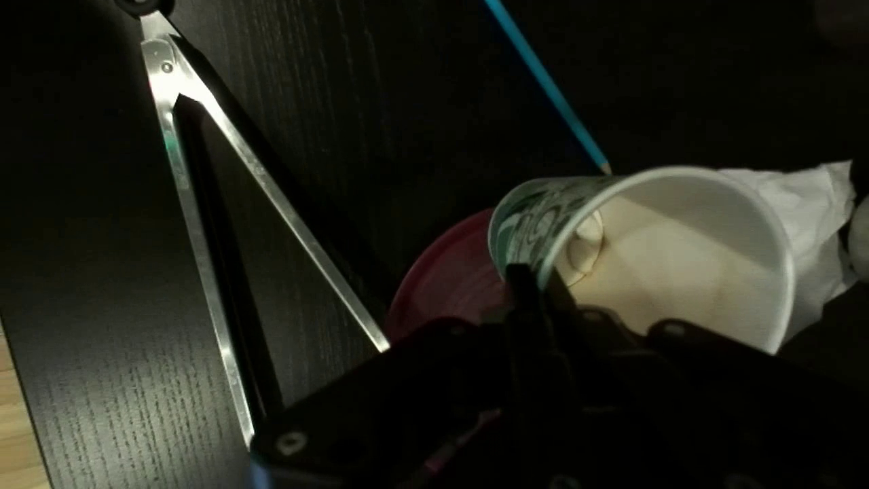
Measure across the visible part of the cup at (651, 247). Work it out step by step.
Physical size ≈ 13.2 cm
Edge pixels: (490, 224), (793, 268)
Size in the image = sqrt((793 - 490)^2 + (268 - 224)^2) = 306 px
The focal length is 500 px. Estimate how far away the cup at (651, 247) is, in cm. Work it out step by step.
Depth = focal length * physical size / size in the image = 500 * 13.2 / 306 = 21.6 cm
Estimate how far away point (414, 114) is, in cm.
29.0
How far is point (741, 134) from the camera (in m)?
0.35
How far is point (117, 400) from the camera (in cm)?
27.1
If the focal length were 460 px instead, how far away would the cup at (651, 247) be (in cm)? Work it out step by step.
Depth = focal length * physical size / size in the image = 460 * 13.2 / 306 = 19.8 cm
